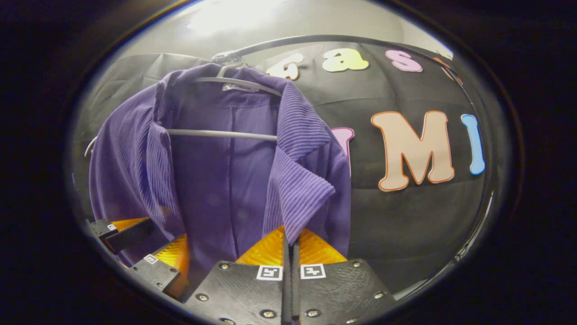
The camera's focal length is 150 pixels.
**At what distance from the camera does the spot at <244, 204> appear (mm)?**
167

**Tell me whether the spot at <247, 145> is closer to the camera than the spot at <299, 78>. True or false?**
True.

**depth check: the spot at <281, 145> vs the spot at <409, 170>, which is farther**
spot at <409, 170>

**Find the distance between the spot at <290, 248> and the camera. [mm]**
95

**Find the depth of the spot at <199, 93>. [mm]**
142

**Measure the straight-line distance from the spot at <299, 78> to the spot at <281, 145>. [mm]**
690

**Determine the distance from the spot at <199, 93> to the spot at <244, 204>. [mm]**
181

